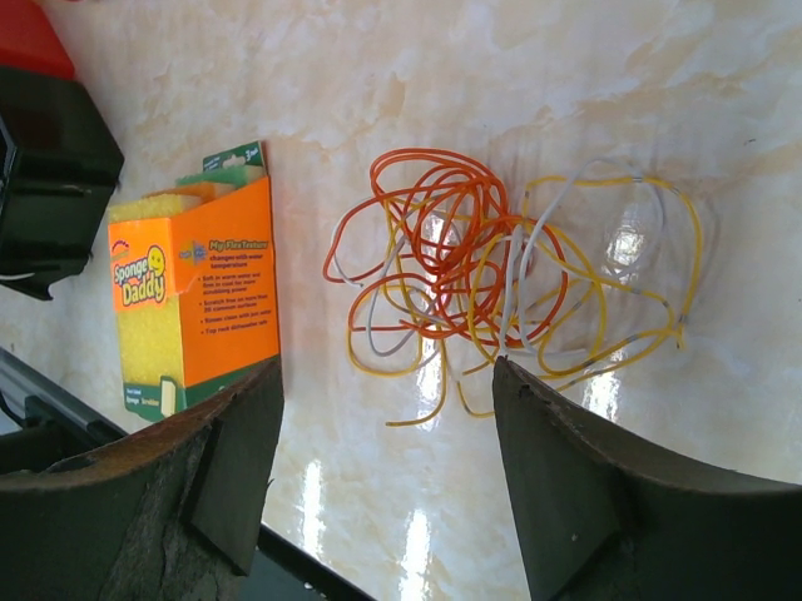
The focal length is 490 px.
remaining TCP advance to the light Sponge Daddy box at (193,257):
4.1 inches
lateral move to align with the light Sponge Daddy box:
Left 4.1 inches
